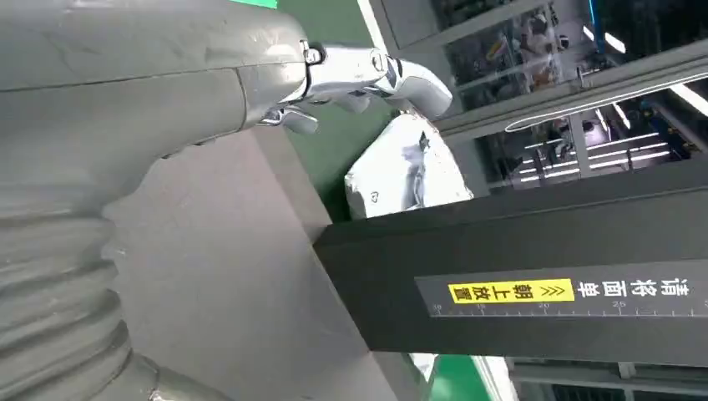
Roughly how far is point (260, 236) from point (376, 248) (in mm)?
92

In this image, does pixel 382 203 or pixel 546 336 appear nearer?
pixel 546 336

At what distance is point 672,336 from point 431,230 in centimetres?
16.5

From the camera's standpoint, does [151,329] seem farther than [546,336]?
No

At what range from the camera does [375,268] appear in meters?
0.301

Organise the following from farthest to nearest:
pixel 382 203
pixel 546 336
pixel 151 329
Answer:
pixel 382 203
pixel 546 336
pixel 151 329

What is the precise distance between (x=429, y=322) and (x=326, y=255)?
106 millimetres

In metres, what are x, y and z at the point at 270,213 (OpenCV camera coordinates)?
(-0.072, 0.009, 0.286)

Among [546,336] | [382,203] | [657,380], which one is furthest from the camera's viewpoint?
[657,380]

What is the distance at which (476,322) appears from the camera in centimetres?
28.4

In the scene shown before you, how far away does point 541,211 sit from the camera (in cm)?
22.2

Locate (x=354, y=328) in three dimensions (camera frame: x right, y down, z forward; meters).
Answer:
(-0.005, 0.124, 0.350)

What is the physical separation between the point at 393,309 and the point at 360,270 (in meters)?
0.047

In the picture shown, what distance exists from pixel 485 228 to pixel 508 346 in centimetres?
11.0

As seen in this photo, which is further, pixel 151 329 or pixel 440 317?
pixel 440 317

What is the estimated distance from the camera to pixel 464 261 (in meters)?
0.261

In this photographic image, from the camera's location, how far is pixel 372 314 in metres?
0.330

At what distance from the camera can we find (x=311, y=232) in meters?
0.323

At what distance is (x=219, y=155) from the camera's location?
25.4cm

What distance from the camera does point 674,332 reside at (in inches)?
8.80

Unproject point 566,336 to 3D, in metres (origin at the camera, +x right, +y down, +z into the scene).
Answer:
(0.150, 0.097, 0.256)

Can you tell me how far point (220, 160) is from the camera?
0.831 ft

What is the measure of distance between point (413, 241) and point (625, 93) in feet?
6.933
